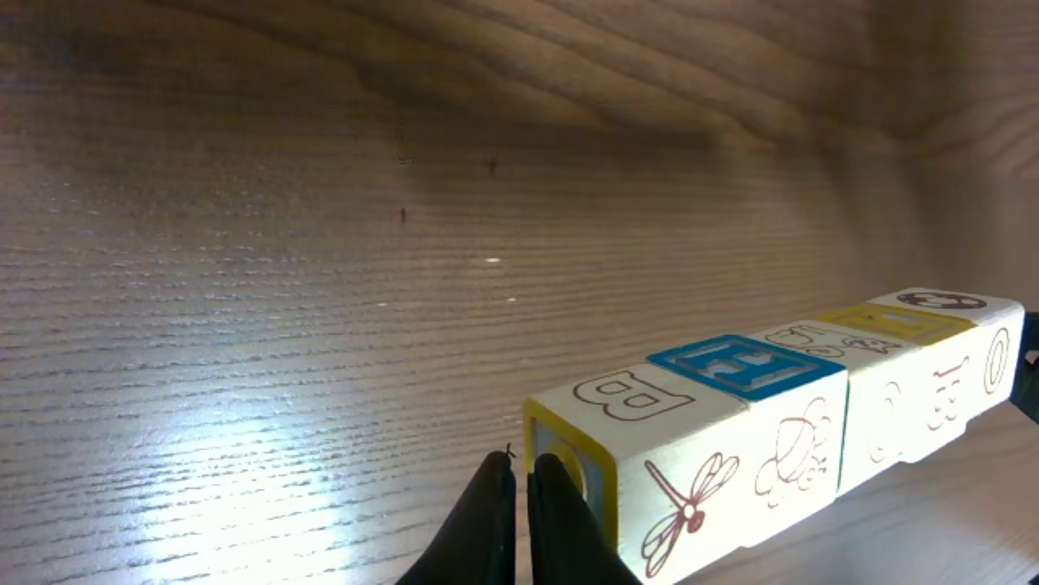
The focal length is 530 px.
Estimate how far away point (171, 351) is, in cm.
15.5
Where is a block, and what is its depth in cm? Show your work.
Position in the image: (879, 358)
Edge pixels: (826, 324), (900, 458)
Apparent size = sqrt((900 - 826)**2 + (458 - 324)**2) = 153 px
Actual size ~ 3.6 cm
Depth = focal length * actual size / apparent size = 530 * 3.6 / 153 = 12.5 cm
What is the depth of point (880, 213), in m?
0.331
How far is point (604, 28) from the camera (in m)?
0.210
